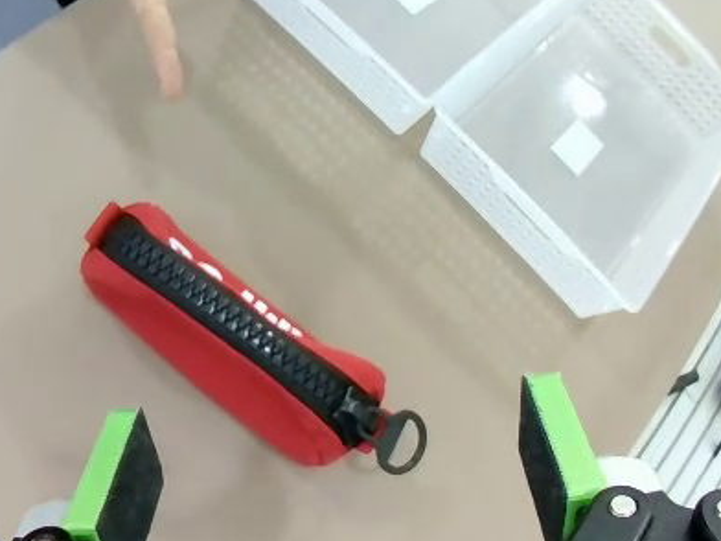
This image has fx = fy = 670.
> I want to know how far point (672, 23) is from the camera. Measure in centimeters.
57.1 cm
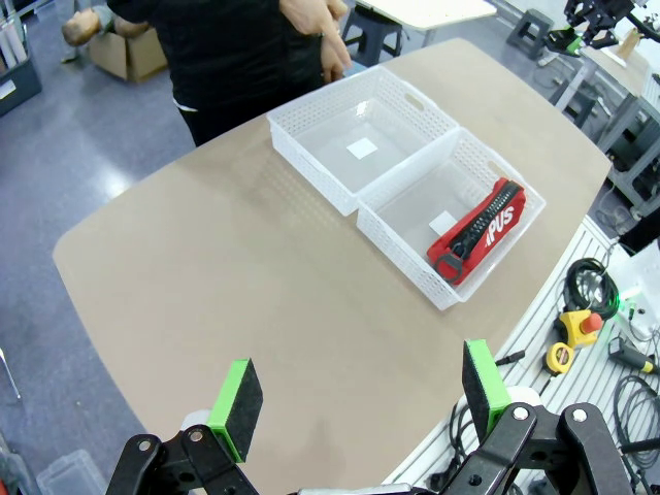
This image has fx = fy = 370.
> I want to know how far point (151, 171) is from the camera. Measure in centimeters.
168.7 cm
